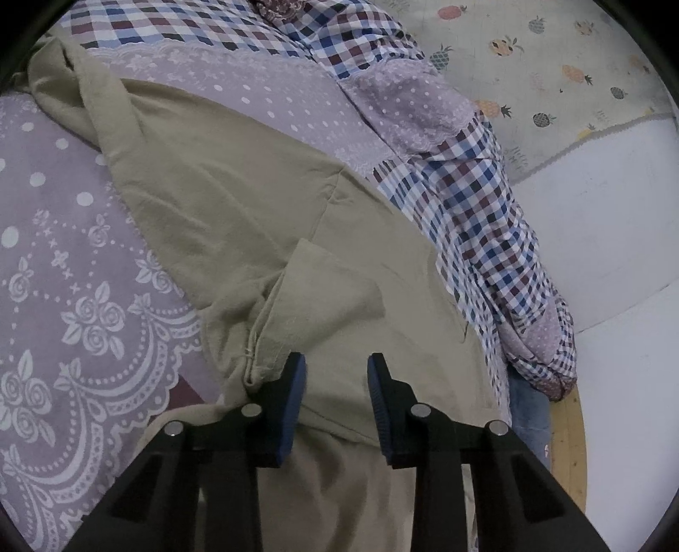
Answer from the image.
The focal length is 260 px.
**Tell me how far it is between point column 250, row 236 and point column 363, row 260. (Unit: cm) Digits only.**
12.1

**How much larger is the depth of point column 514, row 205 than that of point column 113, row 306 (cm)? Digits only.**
49.9

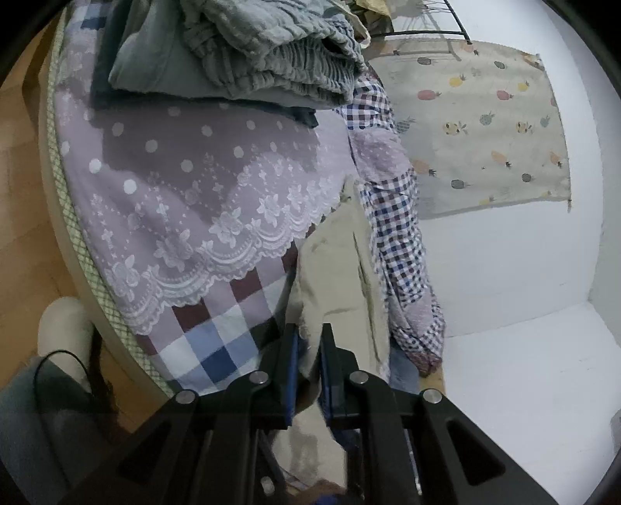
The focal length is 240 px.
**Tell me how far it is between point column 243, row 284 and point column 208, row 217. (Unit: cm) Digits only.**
5.6

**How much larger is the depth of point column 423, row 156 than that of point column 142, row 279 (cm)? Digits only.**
109.6

